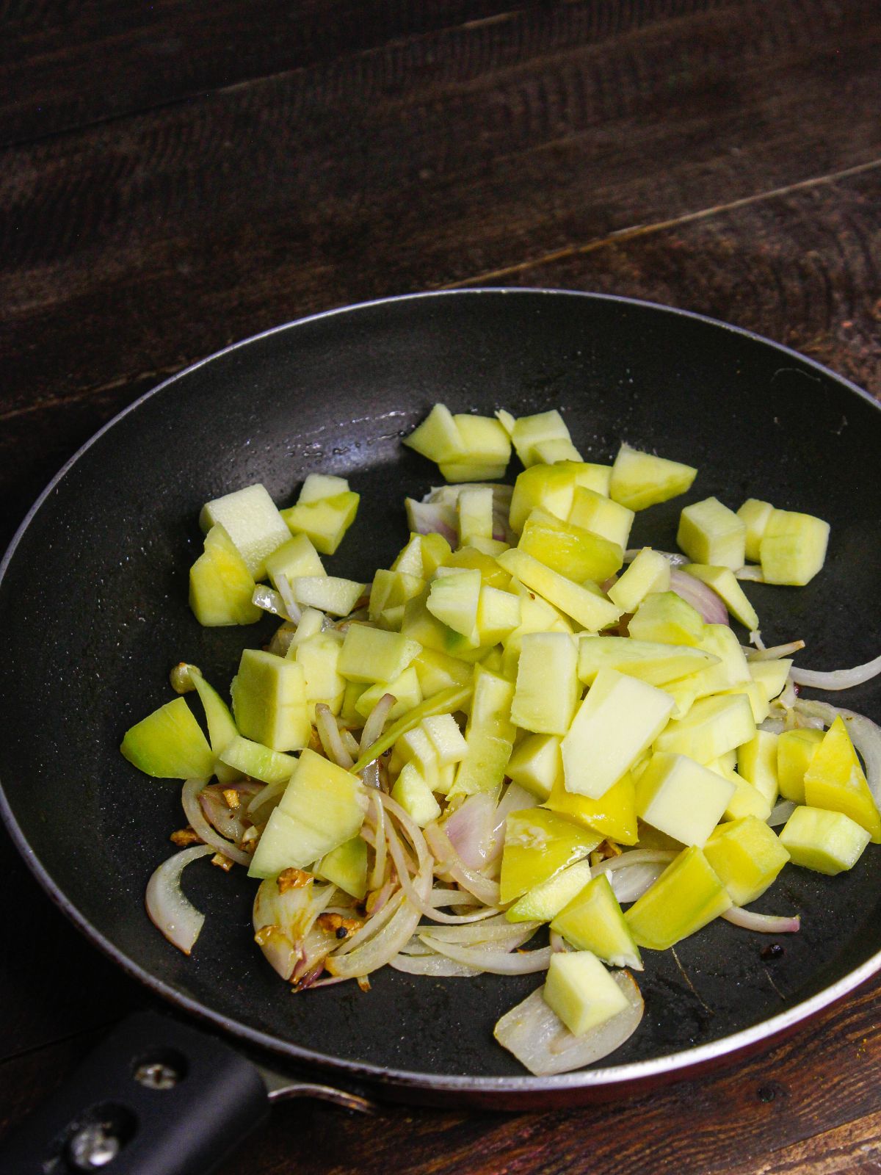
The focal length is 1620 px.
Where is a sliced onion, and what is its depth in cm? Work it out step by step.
Position in the image: (557, 1039)
Edges: (499, 1043), (642, 1016)
Span in pixels = sqrt((642 - 499)^2 + (1043 - 1016)^2) = 146 px
Actual span: about 3.5 cm
Distance from the camera = focal length * actual span / span in pixels = 1620 * 3.5 / 146 = 38.8 cm
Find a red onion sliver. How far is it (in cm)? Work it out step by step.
Position in the image: (175, 900)
Edges: (175, 945), (176, 853)
Span in pixels = sqrt((176 - 175)^2 + (945 - 853)^2) = 92 px
Actual span: about 2.4 cm
Distance from the camera = focal length * actual span / span in pixels = 1620 * 2.4 / 92 = 42.3 cm
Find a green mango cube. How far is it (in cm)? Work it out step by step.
Position in the image: (640, 659)
Edges: (578, 656), (714, 663)
Span in pixels = sqrt((714 - 578)^2 + (663 - 656)^2) = 136 px
Actual span: about 3.7 cm
Distance from the camera = focal length * actual span / span in pixels = 1620 * 3.7 / 136 = 44.1 cm
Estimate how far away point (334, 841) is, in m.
0.417
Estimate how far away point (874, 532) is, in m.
0.506
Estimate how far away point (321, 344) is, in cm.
53.8
